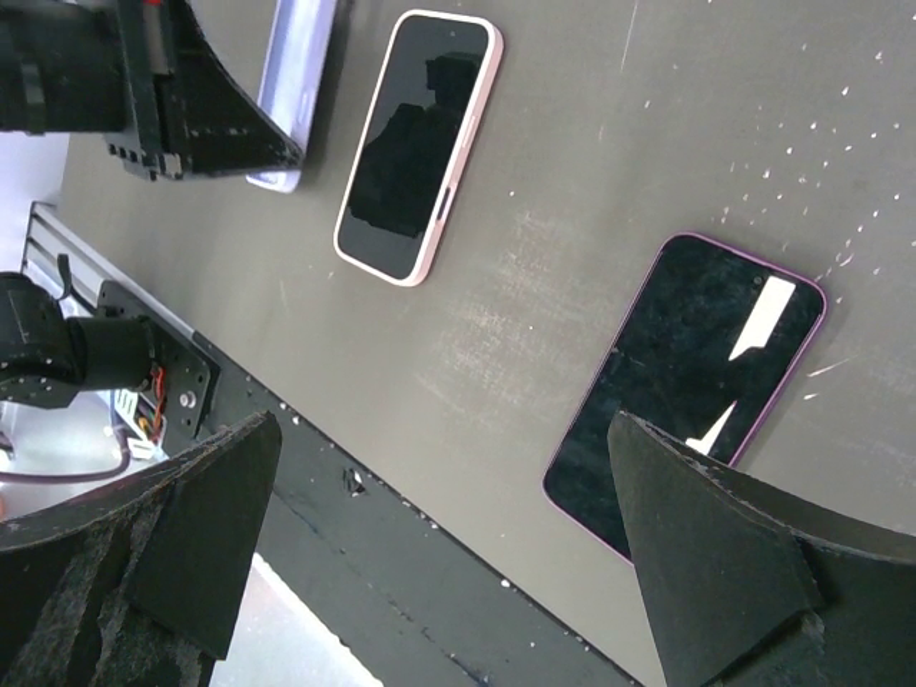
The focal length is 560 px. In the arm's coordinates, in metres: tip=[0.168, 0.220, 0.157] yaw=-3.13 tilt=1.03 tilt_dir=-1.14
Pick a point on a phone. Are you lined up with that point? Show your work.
Phone: pixel (444, 56)
Where the gripper would land if it went straight down: (613, 399)
Gap right in the image ≈ -0.091 m
Gap up in the image ≈ 0.187 m
Image right, in the arm's axes = (cos(yaw), sin(yaw)) = (cos(-3.13), sin(-3.13)) = (-1.000, -0.012)
Image up, in the arm's axes = (-sin(yaw), cos(yaw)) = (0.012, -1.000)
Move = gap right × image right + gap up × image up = -0.091 × (-1.000, -0.012) + 0.187 × (0.012, -1.000) = (0.093, -0.186) m
Goal = tip + move = (0.168, 0.220) + (0.093, -0.186) = (0.261, 0.034) m
Length of the move = √(0.093² + (-0.186)²) = 0.208 m
Lined up (within 0.02 m)? 0.208 ≥ 0.02, so no
